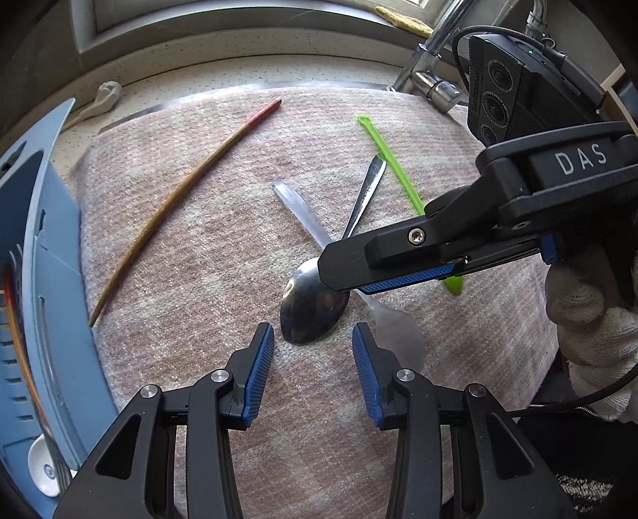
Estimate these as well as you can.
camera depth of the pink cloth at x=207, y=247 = 13 centimeters.
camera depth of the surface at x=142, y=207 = 13 centimeters.
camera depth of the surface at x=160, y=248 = 12 centimeters.
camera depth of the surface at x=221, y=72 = 23 centimeters.
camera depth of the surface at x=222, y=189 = 14 centimeters.
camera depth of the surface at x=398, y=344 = 14 centimeters.
